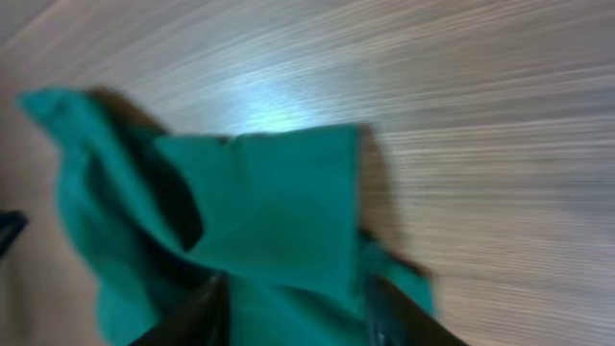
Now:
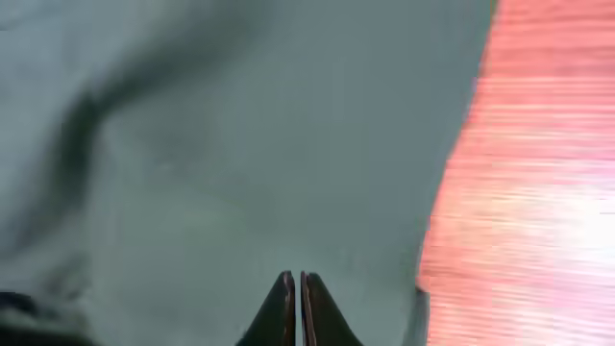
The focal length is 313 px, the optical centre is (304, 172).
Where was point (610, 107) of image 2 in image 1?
out of view
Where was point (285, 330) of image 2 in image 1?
on the gripper
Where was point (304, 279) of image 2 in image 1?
on the gripper
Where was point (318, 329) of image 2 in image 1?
on the gripper
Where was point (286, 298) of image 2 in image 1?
on the gripper
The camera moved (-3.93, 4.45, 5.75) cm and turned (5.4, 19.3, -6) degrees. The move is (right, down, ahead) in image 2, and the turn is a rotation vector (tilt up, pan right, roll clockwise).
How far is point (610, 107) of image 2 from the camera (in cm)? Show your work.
Same point in image 1: out of view, so can't triangulate
Depth ≈ 14.0 cm
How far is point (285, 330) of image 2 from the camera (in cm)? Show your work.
Same point in image 1: it moves with the camera, so can't triangulate
Depth ≈ 6.0 cm
